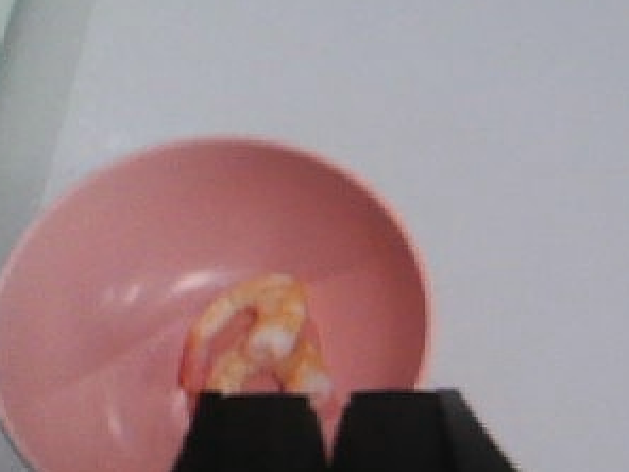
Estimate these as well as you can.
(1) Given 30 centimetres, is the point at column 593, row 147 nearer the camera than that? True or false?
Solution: false
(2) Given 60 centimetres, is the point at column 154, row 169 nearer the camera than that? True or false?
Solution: true
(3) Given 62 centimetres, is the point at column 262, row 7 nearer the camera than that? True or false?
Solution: true
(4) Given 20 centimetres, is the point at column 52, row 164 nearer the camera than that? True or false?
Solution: false
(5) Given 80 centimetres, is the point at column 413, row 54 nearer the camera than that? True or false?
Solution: true
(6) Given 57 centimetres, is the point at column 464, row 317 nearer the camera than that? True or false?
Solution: true
